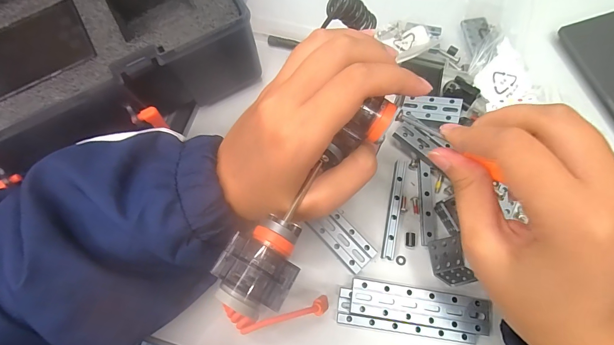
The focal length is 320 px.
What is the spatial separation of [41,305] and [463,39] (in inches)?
14.51

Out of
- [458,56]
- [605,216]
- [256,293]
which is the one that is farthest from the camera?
[458,56]

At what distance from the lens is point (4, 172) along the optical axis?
0.695ft

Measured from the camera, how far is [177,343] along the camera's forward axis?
0.718 ft

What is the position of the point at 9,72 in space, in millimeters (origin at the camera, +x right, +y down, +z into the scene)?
(-207, -70, 221)

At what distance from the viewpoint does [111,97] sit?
0.216 metres

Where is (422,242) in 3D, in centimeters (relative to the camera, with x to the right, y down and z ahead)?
(9.0, 5.4, 24.7)

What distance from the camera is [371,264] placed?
24.1cm

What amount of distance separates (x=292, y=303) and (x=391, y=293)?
72mm

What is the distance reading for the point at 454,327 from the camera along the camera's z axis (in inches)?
8.69

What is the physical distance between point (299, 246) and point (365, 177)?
0.301ft

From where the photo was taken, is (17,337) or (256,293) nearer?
(256,293)

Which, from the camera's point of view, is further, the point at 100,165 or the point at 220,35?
the point at 220,35

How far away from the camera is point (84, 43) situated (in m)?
0.217

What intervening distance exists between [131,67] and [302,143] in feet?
0.441

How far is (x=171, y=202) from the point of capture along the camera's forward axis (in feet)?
0.604

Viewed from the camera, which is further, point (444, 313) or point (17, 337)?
point (444, 313)

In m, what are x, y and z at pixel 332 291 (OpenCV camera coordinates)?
(0.019, 0.089, 0.238)

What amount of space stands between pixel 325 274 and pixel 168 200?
12.6 cm

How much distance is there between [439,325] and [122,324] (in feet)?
0.676

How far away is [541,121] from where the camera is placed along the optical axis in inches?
5.44

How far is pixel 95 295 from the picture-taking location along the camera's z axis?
0.182m

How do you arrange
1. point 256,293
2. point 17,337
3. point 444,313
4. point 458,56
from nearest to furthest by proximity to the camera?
point 256,293, point 17,337, point 444,313, point 458,56
